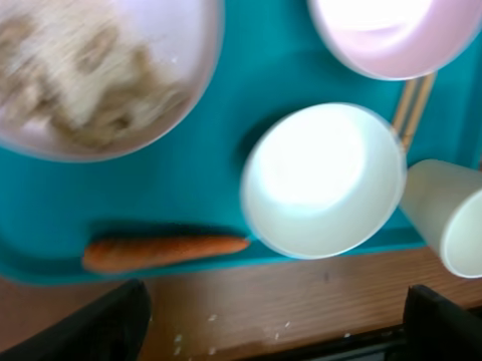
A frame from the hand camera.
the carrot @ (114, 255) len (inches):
5
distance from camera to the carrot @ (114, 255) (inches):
10
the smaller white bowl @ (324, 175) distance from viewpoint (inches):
11
